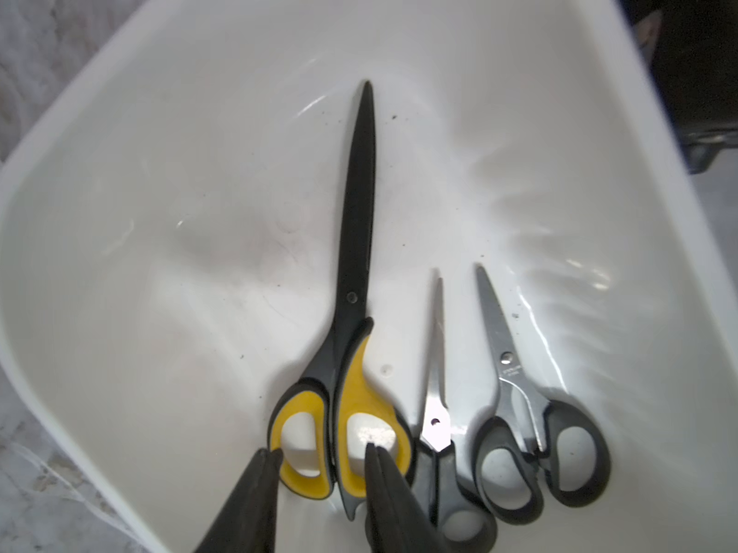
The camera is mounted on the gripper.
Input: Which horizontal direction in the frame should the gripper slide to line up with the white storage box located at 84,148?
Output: left
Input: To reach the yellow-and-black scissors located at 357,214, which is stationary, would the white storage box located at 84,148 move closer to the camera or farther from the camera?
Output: farther
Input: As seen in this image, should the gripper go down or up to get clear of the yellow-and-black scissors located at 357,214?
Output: down
